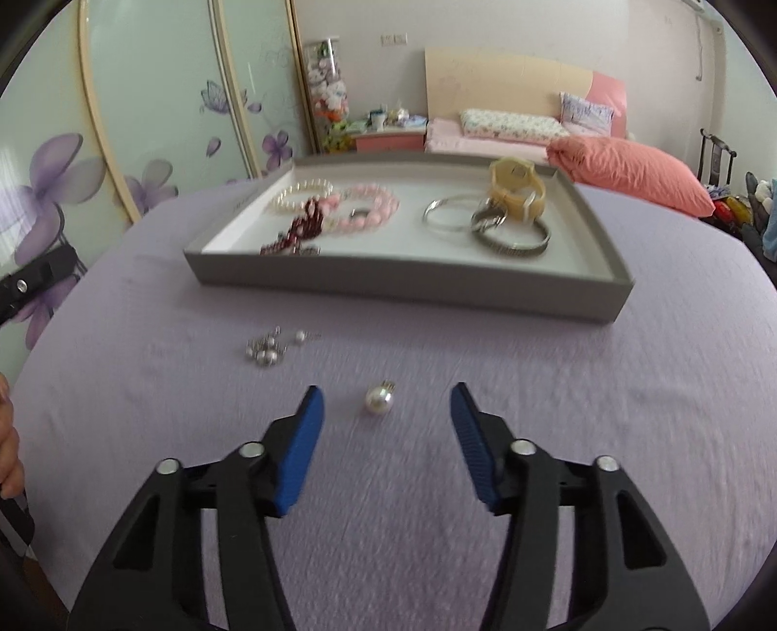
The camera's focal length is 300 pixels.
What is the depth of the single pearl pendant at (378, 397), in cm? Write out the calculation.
True span ≈ 1.5 cm
Edges: (377, 414), (380, 383)
Apparent span = √((380 − 377)² + (414 − 383)²) = 31 px
Depth = focal length × true span / apparent span = 300 × 1.5 / 31 = 14.5 cm
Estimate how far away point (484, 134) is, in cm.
137.4
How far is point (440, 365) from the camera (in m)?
0.15
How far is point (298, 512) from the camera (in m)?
0.11
